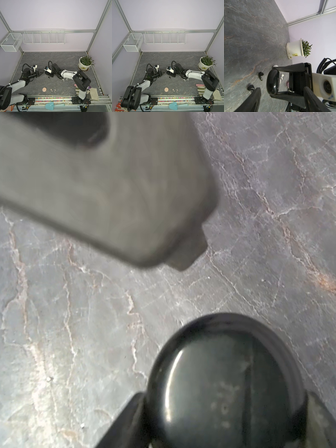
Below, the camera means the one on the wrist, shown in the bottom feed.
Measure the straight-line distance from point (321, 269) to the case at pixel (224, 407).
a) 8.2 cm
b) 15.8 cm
b
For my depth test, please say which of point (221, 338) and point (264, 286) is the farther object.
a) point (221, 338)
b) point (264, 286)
b
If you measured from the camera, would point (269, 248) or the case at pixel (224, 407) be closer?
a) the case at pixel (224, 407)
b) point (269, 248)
a
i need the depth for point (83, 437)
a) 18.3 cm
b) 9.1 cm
a
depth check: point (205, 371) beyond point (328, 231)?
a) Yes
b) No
b
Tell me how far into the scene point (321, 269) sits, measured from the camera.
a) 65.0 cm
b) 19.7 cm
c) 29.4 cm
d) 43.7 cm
b
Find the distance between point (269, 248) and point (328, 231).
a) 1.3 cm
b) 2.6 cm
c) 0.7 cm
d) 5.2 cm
d
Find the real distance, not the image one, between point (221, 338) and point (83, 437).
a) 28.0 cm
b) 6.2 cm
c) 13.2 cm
c
